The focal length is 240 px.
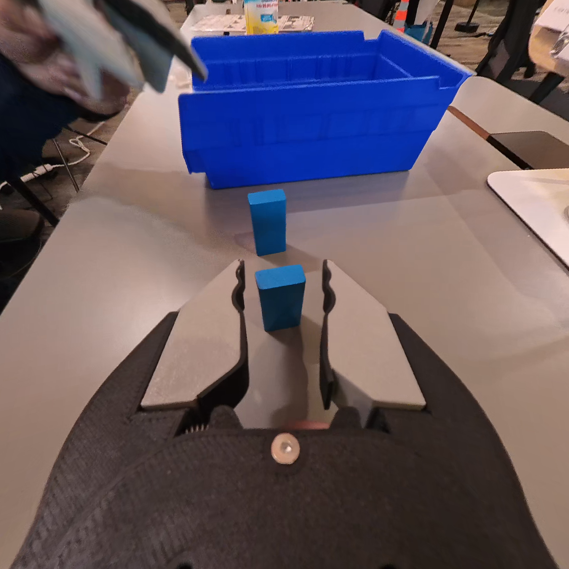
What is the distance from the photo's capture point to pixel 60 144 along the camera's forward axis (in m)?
1.937

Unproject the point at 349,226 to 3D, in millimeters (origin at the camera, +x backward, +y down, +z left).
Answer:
(-260, -63, -71)

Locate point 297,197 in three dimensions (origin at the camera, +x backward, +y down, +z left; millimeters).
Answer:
(-290, -106, -15)

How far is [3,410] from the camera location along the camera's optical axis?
15.8 centimetres

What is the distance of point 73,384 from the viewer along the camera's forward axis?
16.7cm

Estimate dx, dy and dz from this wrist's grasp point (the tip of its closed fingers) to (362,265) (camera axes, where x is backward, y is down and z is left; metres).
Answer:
(-0.076, -0.004, -0.076)

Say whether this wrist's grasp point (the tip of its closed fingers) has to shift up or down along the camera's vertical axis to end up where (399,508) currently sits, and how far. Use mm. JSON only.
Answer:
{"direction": "down", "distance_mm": 54}

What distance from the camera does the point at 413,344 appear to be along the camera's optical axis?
79 mm

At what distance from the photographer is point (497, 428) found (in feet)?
0.498

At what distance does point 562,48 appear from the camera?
19.8 centimetres

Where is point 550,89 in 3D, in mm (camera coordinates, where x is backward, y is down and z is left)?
(-906, -738, -1009)

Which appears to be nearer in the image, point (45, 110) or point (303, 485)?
point (303, 485)

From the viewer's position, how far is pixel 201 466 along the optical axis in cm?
4.7

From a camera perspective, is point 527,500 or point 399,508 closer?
point 399,508

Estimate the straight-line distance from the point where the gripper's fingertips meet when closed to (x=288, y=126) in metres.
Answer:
0.173

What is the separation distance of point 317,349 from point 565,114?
161.9cm

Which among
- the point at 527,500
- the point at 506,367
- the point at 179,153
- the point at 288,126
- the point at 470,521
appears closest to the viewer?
the point at 470,521

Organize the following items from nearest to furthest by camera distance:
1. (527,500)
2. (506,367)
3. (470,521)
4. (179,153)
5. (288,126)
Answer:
(470,521), (527,500), (506,367), (288,126), (179,153)

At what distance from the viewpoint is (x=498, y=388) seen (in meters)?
0.165

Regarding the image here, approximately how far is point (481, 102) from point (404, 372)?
0.637 metres

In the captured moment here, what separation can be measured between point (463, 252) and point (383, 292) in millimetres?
102

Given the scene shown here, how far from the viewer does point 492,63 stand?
1.135 metres

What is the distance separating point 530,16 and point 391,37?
43.81 inches

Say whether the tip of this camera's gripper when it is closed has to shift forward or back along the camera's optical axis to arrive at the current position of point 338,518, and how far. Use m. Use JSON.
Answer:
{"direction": "back", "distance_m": 0.112}

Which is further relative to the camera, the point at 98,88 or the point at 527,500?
the point at 98,88

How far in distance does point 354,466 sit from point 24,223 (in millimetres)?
548

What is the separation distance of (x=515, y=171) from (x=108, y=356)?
50.0 cm
